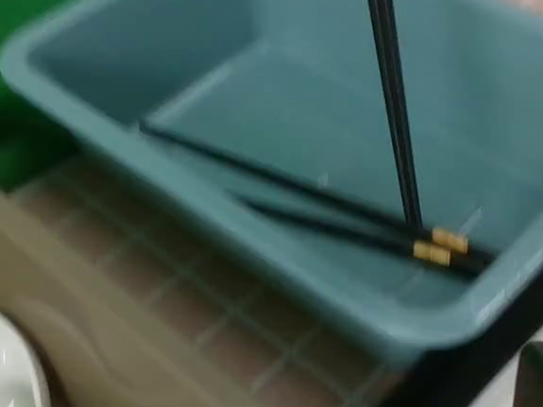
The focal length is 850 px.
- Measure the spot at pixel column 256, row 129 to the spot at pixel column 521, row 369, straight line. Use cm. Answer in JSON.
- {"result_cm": 44.3}
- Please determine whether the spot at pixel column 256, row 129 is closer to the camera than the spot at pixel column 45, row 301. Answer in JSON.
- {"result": false}
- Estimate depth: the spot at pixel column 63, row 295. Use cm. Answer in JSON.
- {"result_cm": 35.8}
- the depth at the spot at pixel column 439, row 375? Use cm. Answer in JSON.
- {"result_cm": 41.3}
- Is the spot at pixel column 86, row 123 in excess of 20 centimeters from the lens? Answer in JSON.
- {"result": true}
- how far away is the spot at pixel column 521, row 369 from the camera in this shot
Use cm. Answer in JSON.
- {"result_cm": 11.0}
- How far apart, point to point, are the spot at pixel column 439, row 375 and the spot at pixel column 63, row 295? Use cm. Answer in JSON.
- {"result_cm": 18.2}
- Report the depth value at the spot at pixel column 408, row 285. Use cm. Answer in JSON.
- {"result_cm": 45.9}
